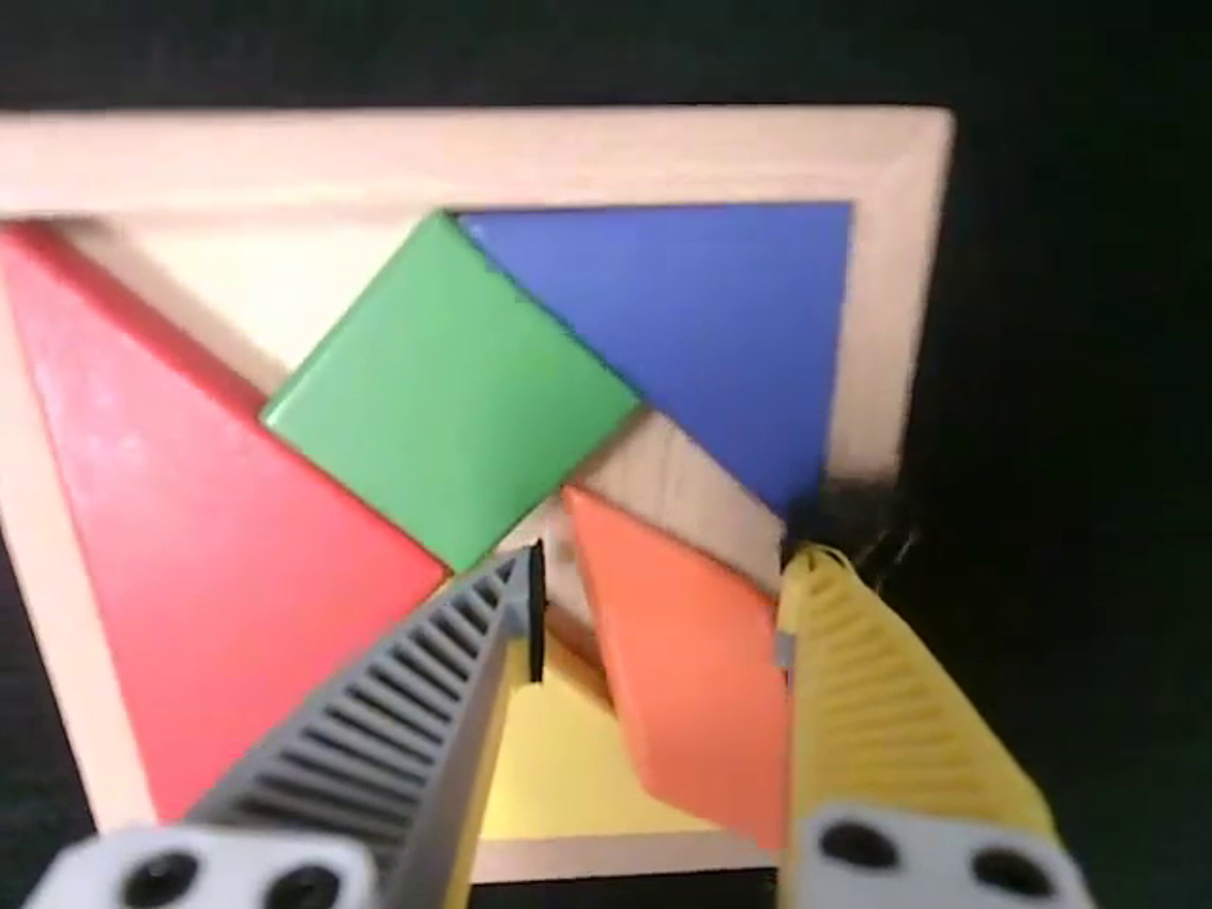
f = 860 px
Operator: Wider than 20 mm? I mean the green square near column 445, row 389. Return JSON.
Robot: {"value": true}
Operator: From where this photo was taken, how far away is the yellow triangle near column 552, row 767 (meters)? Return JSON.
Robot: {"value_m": 0.139}
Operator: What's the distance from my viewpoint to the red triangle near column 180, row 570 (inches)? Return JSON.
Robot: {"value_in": 4.7}
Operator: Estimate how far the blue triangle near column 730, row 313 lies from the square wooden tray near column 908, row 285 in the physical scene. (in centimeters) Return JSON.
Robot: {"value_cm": 2.3}
